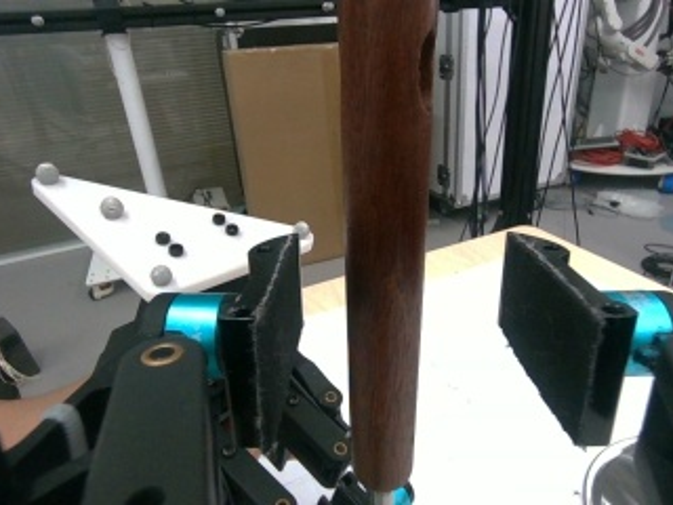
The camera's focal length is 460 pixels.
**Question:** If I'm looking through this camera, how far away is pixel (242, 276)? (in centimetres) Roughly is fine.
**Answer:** 15

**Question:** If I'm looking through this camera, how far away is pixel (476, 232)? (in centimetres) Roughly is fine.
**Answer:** 138

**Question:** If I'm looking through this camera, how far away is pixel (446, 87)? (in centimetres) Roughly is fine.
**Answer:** 211

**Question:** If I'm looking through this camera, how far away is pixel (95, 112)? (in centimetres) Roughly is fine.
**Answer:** 225

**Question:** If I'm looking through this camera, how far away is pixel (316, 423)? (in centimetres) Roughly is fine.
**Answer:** 17

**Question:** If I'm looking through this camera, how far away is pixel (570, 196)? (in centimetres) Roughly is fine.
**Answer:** 260

